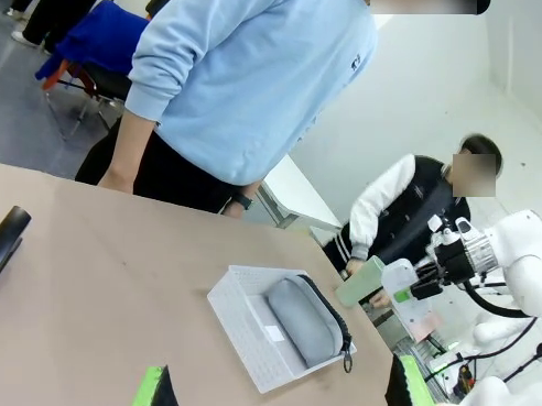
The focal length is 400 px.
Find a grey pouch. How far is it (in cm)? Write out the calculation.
Location: (315, 328)
Endpoints: (284, 278), (334, 357)
Span in the image = √((334 − 284)² + (357 − 278)²) = 93 px
Physical span ≈ 18.7 cm
Distance from the camera = focal length × physical span ÷ span in the image = 400 × 18.7 ÷ 93 = 80.4 cm
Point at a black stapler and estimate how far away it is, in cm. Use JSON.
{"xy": [2, 243], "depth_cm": 37.4}
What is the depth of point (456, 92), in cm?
277.2
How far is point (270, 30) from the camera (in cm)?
66.4
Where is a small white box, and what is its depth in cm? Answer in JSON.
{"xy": [271, 359], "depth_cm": 58.9}
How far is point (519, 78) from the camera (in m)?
2.41
